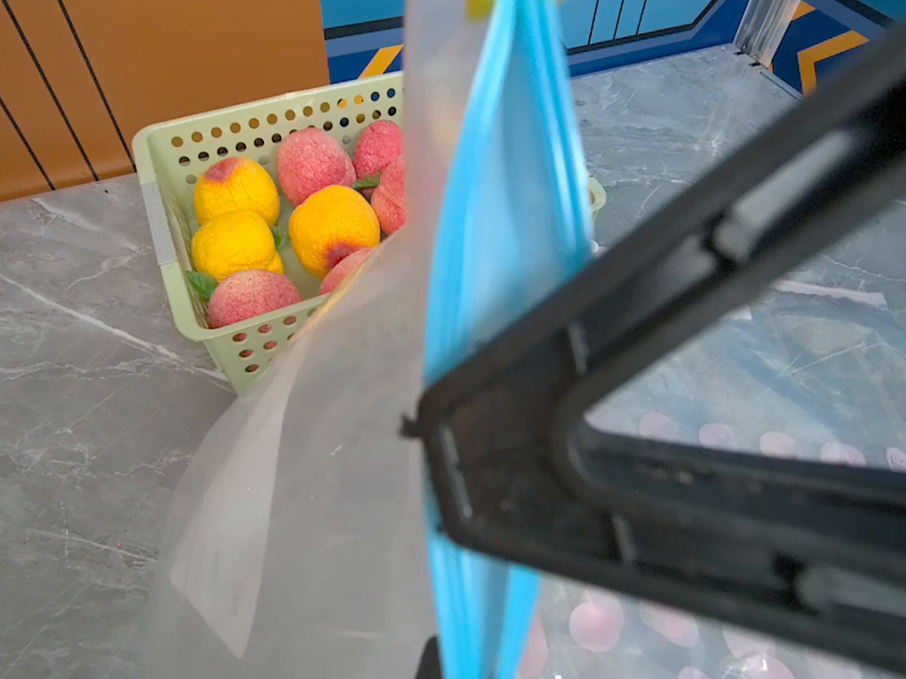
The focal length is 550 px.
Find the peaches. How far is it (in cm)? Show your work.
Position in the image: (313, 163)
Endpoints: (278, 175), (345, 152)
Size in the image = √((345 − 278)² + (175 − 152)²) = 71 px
Physical size ≈ 5.6 cm
Depth = focal length × physical size / size in the image = 550 × 5.6 / 71 = 43.4 cm
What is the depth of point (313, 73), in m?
0.55
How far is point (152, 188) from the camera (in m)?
0.37
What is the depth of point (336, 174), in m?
0.44
